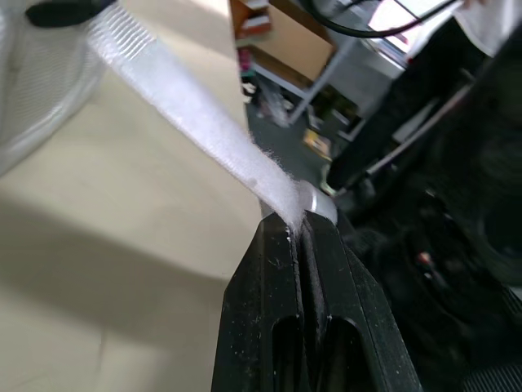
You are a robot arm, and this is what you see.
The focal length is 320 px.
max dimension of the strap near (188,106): 2.5 inches
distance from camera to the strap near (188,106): 2.9 inches
